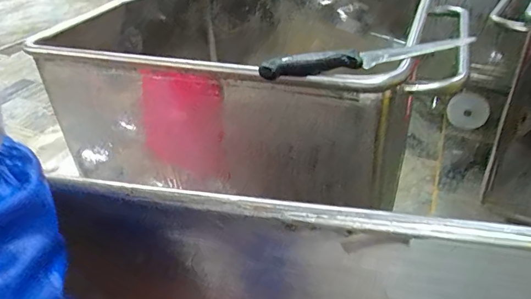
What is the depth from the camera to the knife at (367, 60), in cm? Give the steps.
Edges: (258, 66), (475, 40)
True size across the view ≈ 29.0 cm
Size in pixels = √((475 - 258)² + (66 - 40)²) = 219 px
Focal length ≈ 400 px
Depth = focal length × true size / size in pixels = 400 × 29.0 / 219 = 53.0 cm
